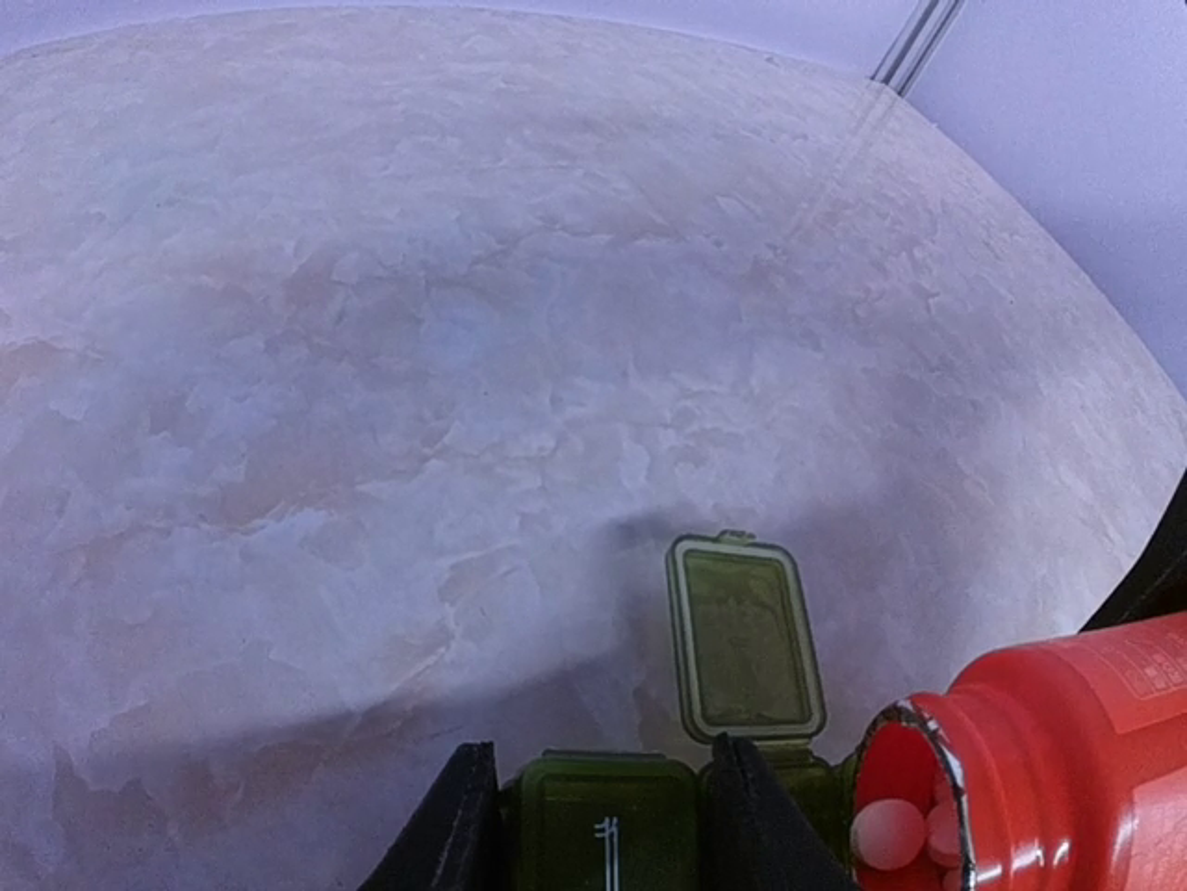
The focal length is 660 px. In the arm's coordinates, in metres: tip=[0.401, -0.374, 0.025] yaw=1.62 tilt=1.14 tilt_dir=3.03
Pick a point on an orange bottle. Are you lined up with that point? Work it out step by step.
Orange bottle: at (1058, 737)
Spot straight below the gripper: (603, 770)
Offset right in the image ≈ 0.041 m
Offset up in the image ≈ -0.010 m (measured in the arm's xy plane; from this camera angle, the point appears above the landing spot)
Image right, in the arm's axes = (cos(yaw), sin(yaw)) = (cos(1.62), sin(1.62)) = (-0.049, 0.999)
Image up, in the arm's axes = (-sin(yaw), cos(yaw)) = (-0.999, -0.049)
Move = offset right × image right + offset up × image up = 0.041 × (-0.049, 0.999) + (-0.010) × (-0.999, -0.049) = (0.008, 0.041) m
Goal = tip + move = (0.401, -0.374) + (0.008, 0.041) = (0.409, -0.333) m
Distance to move = √(0.008² + 0.041²) = 0.042 m
Lined up (within 0.02 m)? 0.042 ≥ 0.02, so no
